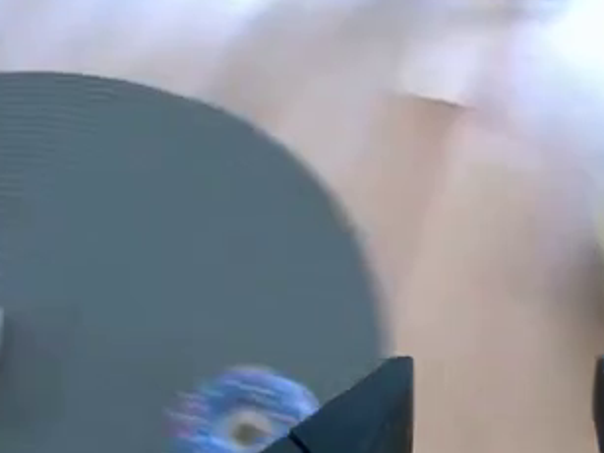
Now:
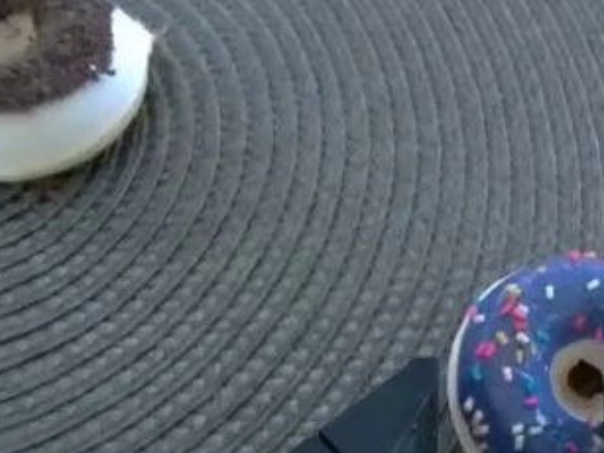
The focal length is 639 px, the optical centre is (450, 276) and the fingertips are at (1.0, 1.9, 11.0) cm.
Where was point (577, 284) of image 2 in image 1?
[228, 388]
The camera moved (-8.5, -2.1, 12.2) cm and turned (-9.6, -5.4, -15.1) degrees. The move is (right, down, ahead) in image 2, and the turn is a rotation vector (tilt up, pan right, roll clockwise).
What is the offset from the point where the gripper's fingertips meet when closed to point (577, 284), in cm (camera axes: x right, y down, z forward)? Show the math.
Match in image 1: (228, 388)
Lens distortion: small
Without the rotation = (228, 388) rotated by (9.6, 5.4, 15.1) degrees = (288, 228)
Disparity in x = 288 - 577 = -289 px
Pixels from centre = 288 - 450 = -162 px
Depth = (focal length * move right - pixels from centre * move ahead) / disparity = (639 * (-8.5) - (-162) * 12.2) / (-289) = (-5431.5 - (-1976.4)) / (-289) = -3455.1 / (-289) = 12.0 cm
Right of the camera = (x - centre x) * depth / focal length = (577 - 450) * 12.0 / 639 = 2.4 cm
Down from the camera = (y - centre y) * depth / focal length = (284 - 276) * 12.0 / 639 = 0.2 cm
Offset = (right, down, depth) - fingertips = (2.4, 0.2, 12.0) - (1.0, 1.9, 11.0) = (1.4, -1.7, 1.0) cm
Between the fingers? maybe
